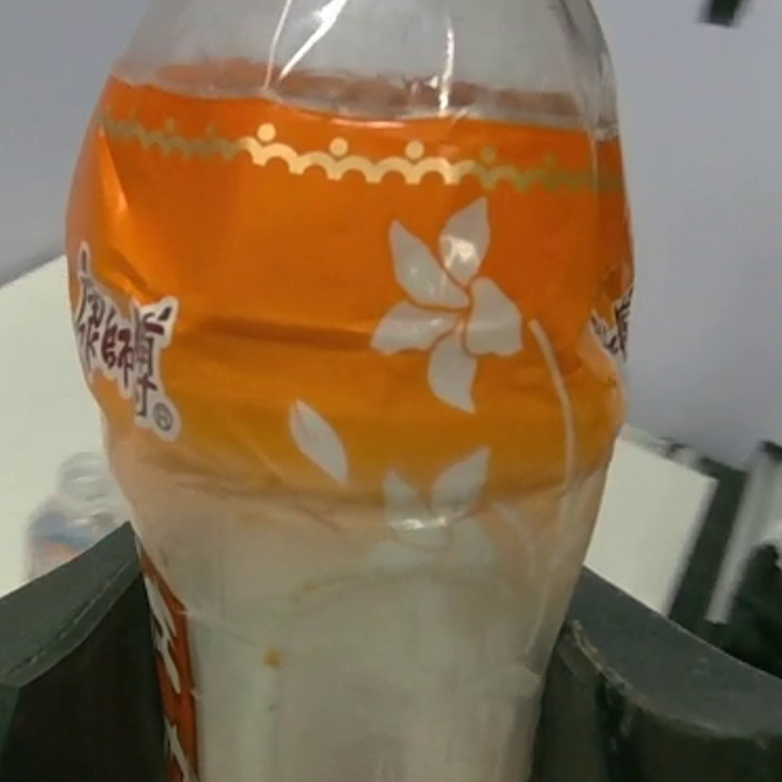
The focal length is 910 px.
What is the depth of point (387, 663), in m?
0.08
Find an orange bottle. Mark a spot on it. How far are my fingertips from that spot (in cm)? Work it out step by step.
Where the fingertips would meet: pixel (344, 508), depth ≈ 14.9 cm
Orange bottle: pixel (354, 371), depth ≈ 6.5 cm
Ahead = object depth − fingertip depth = 6.5 − 14.9 = -8.4 cm
Right of the fingertips ≈ 0.4 cm
Down from the fingertips ≈ -1.9 cm
Total distance = √(ahead² + right² + down²) = √((-8.4)² + 0.4² + (-1.9)²) = 8.6 cm
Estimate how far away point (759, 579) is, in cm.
59.0
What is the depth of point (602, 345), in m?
0.07
